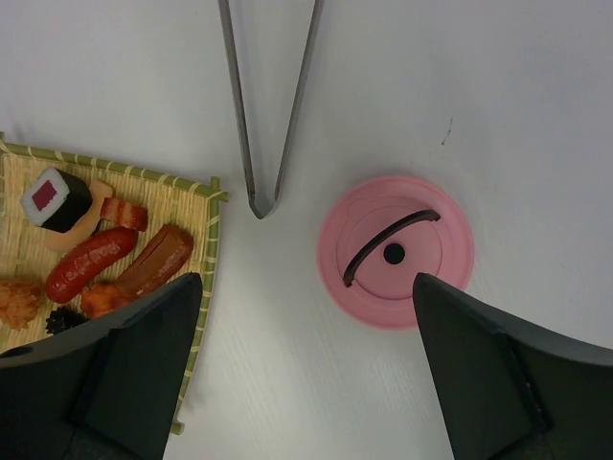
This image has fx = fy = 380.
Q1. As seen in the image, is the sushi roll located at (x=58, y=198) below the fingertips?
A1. nope

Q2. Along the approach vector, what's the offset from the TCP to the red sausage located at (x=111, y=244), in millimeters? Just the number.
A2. 113

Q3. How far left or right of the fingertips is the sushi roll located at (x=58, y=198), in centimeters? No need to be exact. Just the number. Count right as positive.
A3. -20

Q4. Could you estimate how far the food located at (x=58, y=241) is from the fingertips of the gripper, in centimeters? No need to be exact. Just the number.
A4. 28

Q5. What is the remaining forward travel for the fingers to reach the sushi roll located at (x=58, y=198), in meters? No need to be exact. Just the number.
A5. 0.13

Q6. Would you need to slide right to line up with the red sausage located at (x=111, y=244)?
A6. nope

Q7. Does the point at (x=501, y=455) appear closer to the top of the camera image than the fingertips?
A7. nope

